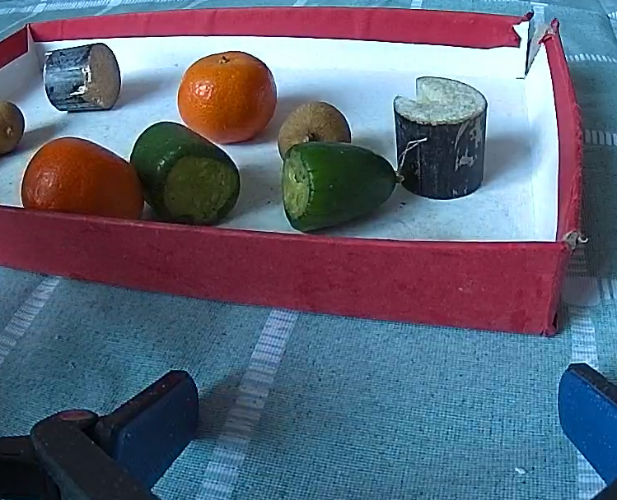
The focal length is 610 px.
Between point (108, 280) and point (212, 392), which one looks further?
point (108, 280)

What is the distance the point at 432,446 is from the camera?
146mm

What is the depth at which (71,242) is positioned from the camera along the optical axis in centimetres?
19.0

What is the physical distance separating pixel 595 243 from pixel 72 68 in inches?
9.85

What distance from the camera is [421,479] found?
0.456 feet

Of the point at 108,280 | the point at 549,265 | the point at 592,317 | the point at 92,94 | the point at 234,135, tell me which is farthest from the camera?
the point at 92,94

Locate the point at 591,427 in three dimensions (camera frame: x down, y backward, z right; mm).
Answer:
(37, -113, 57)

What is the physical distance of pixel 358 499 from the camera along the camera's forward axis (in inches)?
5.39

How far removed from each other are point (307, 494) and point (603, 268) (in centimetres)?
12.3

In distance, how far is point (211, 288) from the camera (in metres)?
0.189

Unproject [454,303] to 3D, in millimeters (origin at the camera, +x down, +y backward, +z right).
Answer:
(15, -168, 40)

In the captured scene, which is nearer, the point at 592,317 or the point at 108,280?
the point at 592,317

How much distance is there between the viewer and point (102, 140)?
28.3 centimetres

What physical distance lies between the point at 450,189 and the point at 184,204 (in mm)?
97

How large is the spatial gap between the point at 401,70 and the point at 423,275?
183 mm

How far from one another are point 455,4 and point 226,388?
1.194 feet

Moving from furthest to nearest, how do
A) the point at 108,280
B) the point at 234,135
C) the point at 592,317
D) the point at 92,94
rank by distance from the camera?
the point at 92,94 → the point at 234,135 → the point at 108,280 → the point at 592,317

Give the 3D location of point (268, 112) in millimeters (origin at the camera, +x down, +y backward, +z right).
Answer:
(-60, -264, -18)

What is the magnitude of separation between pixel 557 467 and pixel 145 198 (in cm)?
16.1

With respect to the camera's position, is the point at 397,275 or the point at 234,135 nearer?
the point at 397,275

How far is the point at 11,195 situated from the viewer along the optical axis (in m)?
0.253

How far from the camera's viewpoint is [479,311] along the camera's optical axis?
16.8cm

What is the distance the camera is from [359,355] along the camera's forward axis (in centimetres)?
17.4
